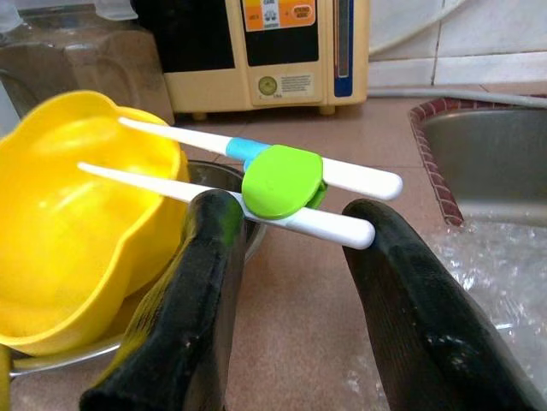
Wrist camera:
(1) Could you estimate how far the point at 307,209 is from the camera in mm?
Solution: It's about 99 mm away.
(2) Which object lies further away from the lens, the point at 13,169 or the point at 384,112?
Solution: The point at 384,112 is the farther one.
(3) depth from camera for the point at 248,178
In mm, please.
Solution: Maybe 113 mm.
(4) For the log: distance between the point at 383,20 and the point at 248,178 in mm?
Solution: Estimated: 432 mm.
(5) Distance of the point at 13,169 relative to the point at 120,165 in mm?
Solution: Straight line: 52 mm.
(6) I want to know how far the point at 530,354 is from the camera. In mm, please.
Solution: I'd say 97 mm.
(7) I want to know how far the point at 120,165 is from the camera. In mm, please.
Solution: I'd estimate 203 mm.
